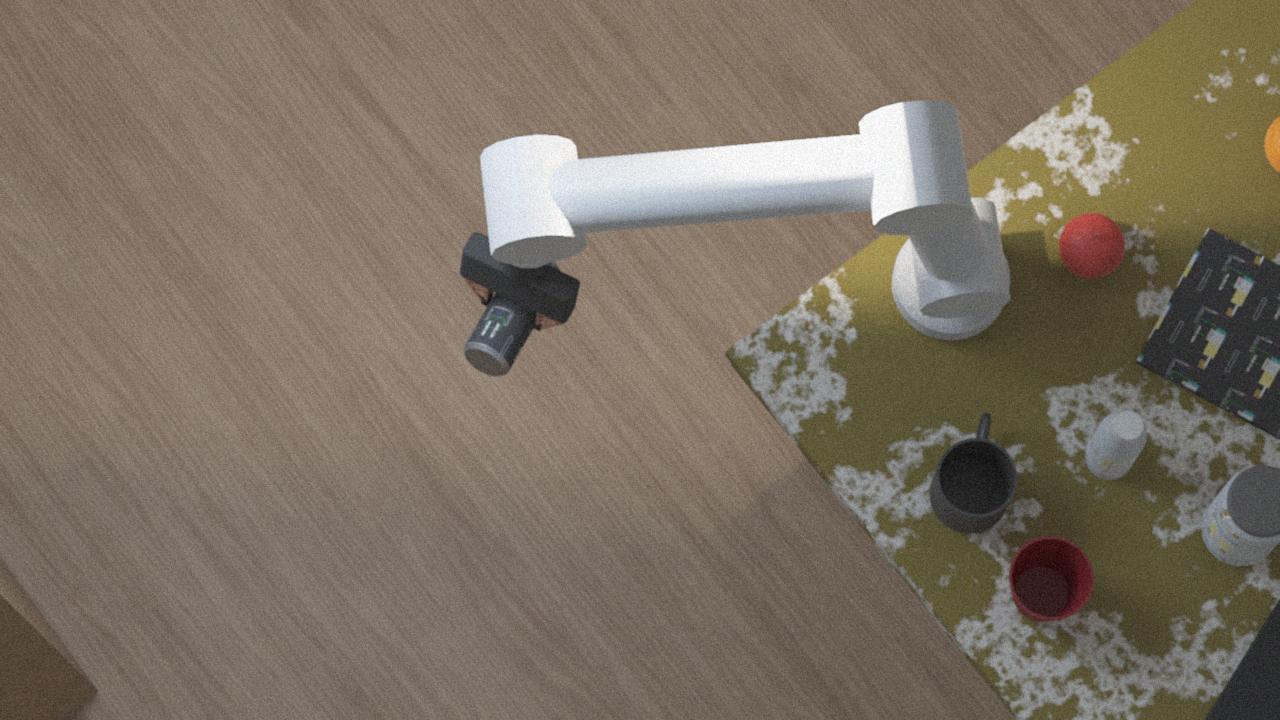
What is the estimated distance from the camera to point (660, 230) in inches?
163.65

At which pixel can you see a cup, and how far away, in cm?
(1050, 579), 336.0 cm

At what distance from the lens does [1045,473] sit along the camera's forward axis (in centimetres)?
339.3

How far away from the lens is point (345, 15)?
13.885 ft

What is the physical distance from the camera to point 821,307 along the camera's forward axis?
3439 mm

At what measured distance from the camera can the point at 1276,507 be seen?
323.2 cm

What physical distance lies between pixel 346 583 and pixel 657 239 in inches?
23.47

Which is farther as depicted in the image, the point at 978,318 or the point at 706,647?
the point at 706,647

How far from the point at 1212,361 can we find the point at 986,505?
11.36 inches

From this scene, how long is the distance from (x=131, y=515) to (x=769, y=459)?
0.808 metres

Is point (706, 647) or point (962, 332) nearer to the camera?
point (962, 332)

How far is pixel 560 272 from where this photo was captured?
3268mm

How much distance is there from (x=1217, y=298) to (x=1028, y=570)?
1.185ft

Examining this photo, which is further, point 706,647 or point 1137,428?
point 706,647

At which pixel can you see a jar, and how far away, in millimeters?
[1245, 517], 3229 millimeters

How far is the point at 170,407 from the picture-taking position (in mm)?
4095

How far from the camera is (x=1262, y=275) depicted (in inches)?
135.42

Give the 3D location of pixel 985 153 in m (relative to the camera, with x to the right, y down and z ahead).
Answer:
(0.449, -0.268, 4.184)

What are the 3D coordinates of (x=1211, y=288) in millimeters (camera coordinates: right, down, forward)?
(609, -76, 3436)
